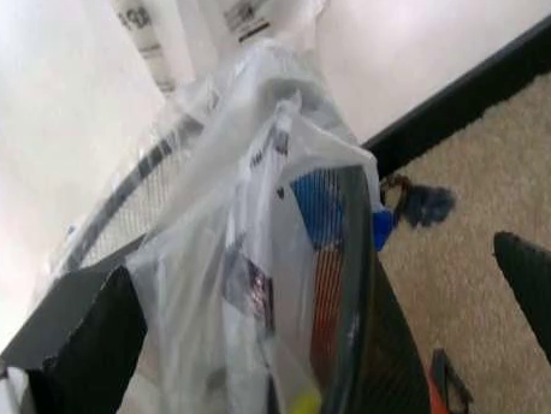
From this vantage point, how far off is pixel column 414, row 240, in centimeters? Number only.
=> 44.6
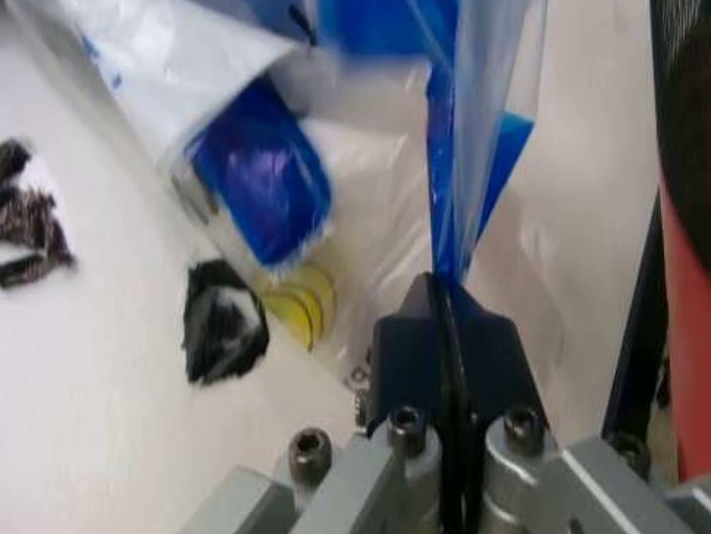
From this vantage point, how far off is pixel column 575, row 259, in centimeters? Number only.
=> 44.8
